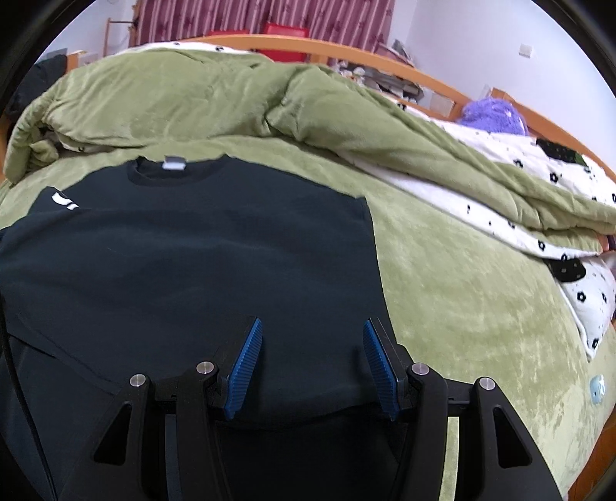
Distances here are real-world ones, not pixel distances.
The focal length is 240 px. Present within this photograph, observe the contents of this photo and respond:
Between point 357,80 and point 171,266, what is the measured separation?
5.393ft

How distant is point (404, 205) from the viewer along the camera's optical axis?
334 mm

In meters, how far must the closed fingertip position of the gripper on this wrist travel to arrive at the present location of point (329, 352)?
0.025

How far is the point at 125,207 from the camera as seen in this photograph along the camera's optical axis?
0.220 metres

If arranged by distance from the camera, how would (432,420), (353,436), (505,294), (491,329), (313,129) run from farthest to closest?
1. (313,129)
2. (505,294)
3. (491,329)
4. (353,436)
5. (432,420)

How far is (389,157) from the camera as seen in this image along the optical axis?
34.8 centimetres

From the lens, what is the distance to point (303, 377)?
0.128 m

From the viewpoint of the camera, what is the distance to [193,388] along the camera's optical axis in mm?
64

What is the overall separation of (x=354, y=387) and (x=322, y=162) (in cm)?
35.1

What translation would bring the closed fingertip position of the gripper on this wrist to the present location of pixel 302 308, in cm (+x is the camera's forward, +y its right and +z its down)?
(3.2, -0.8, -0.5)

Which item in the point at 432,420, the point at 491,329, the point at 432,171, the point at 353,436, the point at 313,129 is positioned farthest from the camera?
the point at 313,129

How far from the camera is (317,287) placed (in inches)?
7.09

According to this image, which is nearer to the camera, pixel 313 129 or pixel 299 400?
pixel 299 400

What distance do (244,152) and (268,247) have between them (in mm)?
244

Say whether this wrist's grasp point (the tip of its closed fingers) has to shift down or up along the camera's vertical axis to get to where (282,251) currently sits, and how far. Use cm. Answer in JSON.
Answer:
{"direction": "up", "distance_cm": 4.7}

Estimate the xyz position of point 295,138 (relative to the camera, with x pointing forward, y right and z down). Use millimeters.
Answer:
(415, -35, -241)

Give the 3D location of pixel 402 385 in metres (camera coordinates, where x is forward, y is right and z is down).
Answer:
(0.070, 0.031, 0.043)

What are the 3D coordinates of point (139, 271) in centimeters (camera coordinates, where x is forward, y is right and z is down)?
(15.8, -14.4, 0.7)

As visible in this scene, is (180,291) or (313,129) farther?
(313,129)

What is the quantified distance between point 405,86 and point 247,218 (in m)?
1.935

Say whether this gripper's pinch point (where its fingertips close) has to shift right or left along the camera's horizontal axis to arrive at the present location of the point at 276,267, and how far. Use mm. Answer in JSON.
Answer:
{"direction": "left", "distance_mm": 30}

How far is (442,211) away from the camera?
35.5cm

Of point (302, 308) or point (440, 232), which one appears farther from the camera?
point (440, 232)

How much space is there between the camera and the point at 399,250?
261 millimetres

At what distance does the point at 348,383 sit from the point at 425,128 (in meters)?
0.485

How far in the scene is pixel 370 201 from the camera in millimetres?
320

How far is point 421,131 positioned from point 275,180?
319mm
